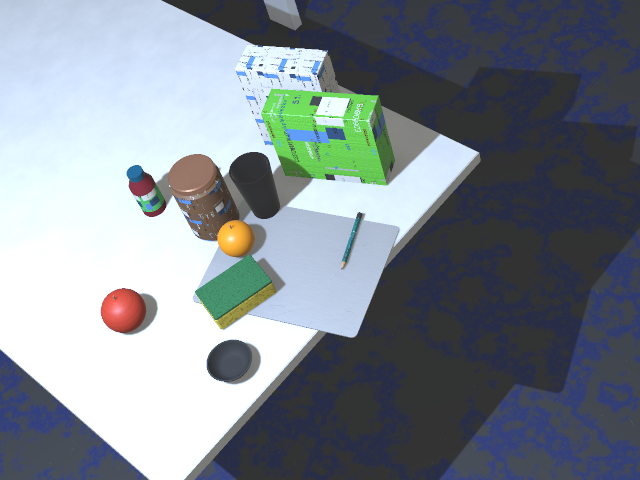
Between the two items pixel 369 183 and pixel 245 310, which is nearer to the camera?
pixel 245 310

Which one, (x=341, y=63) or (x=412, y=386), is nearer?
(x=412, y=386)

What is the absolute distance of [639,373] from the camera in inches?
85.56

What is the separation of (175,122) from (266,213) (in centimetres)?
34.2

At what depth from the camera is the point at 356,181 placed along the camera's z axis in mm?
1795

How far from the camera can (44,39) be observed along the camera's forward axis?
224.4 cm

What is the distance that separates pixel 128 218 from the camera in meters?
1.871

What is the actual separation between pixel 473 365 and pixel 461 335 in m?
0.084

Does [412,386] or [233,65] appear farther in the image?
[412,386]

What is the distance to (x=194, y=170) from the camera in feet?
5.585

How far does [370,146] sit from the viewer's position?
66.95 inches

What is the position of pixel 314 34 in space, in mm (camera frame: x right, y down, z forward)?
(-17, -619, 3043)

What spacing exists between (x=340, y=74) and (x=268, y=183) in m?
1.261

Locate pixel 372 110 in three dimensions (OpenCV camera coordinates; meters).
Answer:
(0.086, -0.213, 1.659)

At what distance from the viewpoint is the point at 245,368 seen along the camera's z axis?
161.4 centimetres

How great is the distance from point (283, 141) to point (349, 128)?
0.462 feet

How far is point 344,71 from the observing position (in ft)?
9.581
